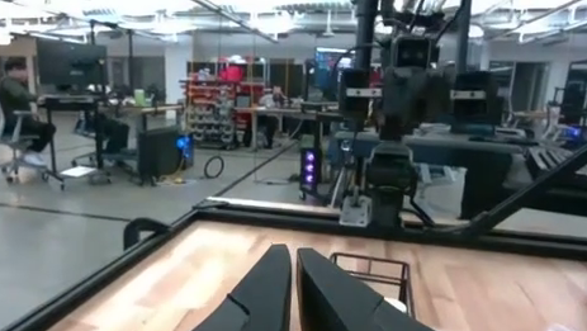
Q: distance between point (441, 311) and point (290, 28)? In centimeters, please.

About 421.9 cm.

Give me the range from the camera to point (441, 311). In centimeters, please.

About 48.4 cm.

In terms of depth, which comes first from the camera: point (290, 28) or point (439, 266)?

Point (439, 266).

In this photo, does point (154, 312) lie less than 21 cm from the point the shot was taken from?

No.

